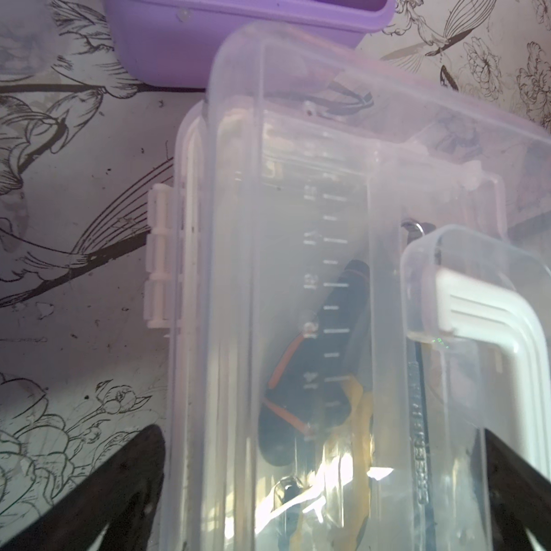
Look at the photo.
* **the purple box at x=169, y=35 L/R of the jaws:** Left
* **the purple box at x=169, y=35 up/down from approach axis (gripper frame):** 11.6 centimeters up
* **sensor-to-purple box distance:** 15.0 centimeters
